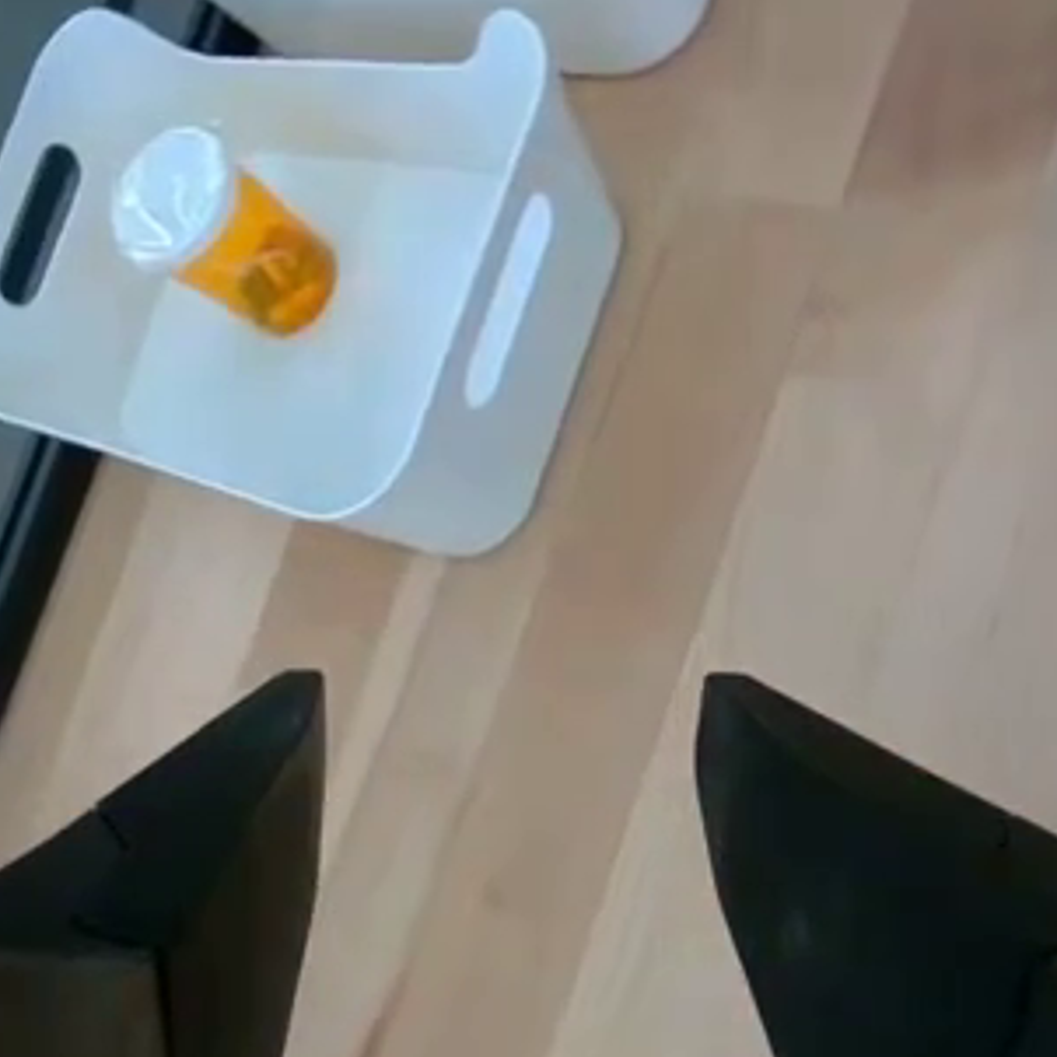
**Question:** Please, the length of the orange bottle at (225, 225)? A rough figure will do.
**Answer:** About 8 cm, I think.

**Question:** depth of the orange bottle at (225, 225)
A rough figure will do.
**Answer:** The depth is 34 cm.

**Question:** Width across the orange bottle at (225, 225), please. A rough figure will do.
**Answer:** Best guess: 4 cm.

